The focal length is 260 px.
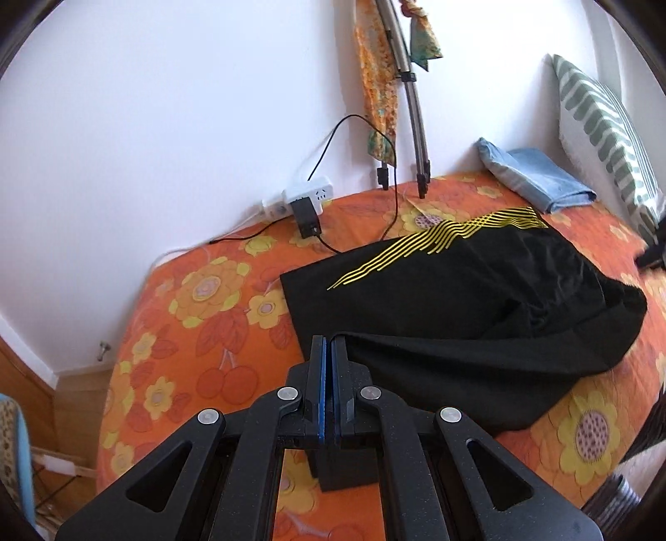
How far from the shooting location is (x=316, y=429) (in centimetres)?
6.7

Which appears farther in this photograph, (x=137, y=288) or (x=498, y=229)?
(x=137, y=288)

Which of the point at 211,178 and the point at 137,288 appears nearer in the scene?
the point at 211,178

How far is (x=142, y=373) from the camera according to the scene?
0.30 metres

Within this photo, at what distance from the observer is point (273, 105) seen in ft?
1.32

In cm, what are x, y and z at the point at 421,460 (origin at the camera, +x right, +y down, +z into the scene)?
(2.4, 4.6, 4.9)

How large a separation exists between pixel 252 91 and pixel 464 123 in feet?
1.58

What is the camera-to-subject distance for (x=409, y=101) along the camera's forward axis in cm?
40.6

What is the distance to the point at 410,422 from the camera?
0.06 metres

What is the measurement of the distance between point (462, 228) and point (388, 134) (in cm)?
23.7

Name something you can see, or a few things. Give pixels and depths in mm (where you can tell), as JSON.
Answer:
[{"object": "orange flowered bedspread", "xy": [200, 316], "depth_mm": 366}, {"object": "folded blue towel", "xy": [537, 175], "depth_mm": 434}, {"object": "green patterned pillow", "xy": [604, 133]}, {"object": "white power strip", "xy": [302, 192], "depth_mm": 453}]

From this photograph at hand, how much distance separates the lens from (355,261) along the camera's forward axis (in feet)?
1.21

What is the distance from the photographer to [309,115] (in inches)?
16.86

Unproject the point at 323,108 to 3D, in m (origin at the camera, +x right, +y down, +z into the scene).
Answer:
(-0.009, -0.325, 0.424)

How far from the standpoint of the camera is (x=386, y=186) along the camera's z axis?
0.54 meters

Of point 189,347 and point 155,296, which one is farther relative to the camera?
point 155,296

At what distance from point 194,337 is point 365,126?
1.635 feet

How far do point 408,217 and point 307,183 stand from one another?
0.652 ft
